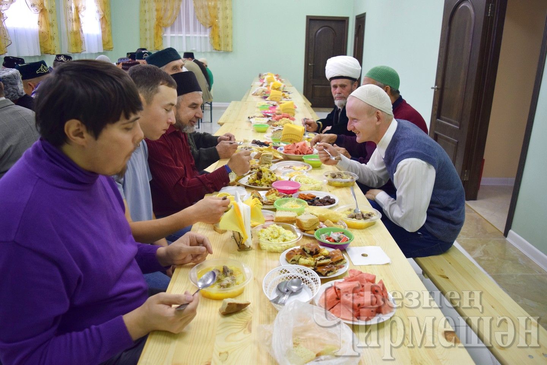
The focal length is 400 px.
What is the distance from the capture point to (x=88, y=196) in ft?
3.56

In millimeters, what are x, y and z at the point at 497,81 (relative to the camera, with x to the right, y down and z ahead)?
(2640, -1196, 4672)

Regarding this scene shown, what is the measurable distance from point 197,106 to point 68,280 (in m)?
1.73

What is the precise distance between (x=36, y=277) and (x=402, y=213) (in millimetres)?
1642

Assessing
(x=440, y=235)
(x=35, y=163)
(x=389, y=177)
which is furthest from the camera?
(x=389, y=177)

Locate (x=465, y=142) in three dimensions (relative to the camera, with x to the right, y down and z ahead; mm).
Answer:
(2055, -425, 4234)

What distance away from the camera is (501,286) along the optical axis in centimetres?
286

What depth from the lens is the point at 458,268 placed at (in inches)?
80.1

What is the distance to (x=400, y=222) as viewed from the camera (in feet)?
6.75

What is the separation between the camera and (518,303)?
105 inches

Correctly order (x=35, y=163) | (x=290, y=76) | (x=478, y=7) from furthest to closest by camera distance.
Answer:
(x=290, y=76)
(x=478, y=7)
(x=35, y=163)

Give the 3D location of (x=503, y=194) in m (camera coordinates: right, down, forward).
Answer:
(2.73, 0.15, 4.70)

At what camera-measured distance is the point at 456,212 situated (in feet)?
6.99

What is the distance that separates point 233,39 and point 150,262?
10142 millimetres

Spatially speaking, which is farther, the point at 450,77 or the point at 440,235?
the point at 450,77

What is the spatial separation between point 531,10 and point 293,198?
14.1 ft

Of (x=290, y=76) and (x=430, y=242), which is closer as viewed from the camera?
(x=430, y=242)

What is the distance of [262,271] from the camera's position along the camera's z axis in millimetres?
1423

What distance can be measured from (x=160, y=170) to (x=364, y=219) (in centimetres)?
114

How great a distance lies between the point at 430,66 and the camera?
207 inches

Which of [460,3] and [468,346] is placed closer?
[468,346]

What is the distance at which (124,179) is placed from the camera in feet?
5.99

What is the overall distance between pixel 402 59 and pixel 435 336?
6.15m
